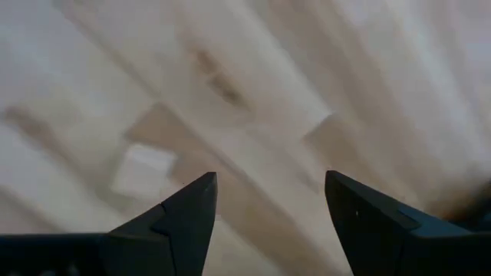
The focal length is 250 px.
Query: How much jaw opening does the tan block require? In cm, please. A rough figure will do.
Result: 4 cm
